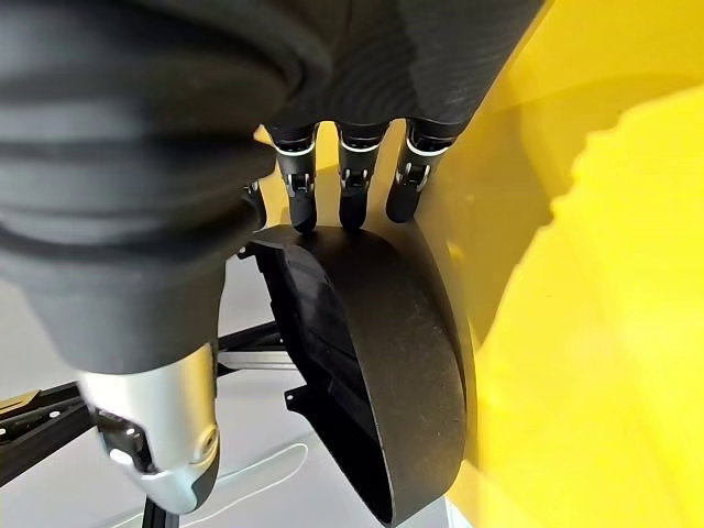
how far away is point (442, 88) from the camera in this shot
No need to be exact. roughly 8 cm
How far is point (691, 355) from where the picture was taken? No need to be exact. roughly 8 cm
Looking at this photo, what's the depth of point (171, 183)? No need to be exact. roughly 5 cm
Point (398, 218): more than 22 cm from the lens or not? nope
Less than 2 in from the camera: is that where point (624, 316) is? nope
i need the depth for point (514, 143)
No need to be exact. roughly 10 cm
